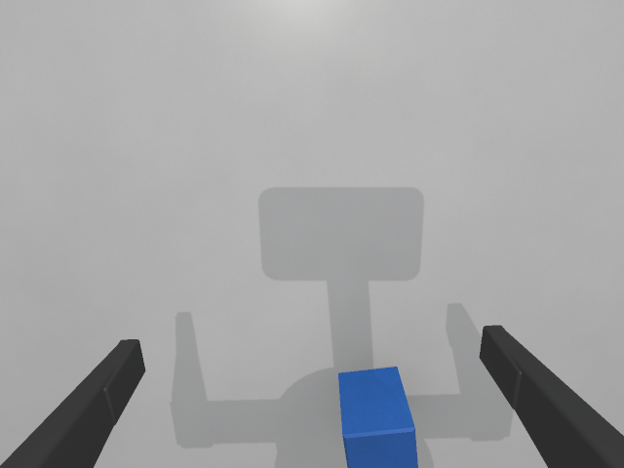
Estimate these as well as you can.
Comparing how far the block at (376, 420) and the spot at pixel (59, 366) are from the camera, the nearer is the block at (376, 420).
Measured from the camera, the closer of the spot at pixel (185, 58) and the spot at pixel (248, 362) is the spot at pixel (185, 58).
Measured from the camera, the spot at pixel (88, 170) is 15.1 cm away.
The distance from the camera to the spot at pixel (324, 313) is 16.8 cm.
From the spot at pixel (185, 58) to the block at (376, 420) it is 14.4 cm.
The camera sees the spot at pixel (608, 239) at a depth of 15.6 cm.
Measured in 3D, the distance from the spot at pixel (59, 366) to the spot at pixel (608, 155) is 23.6 cm.
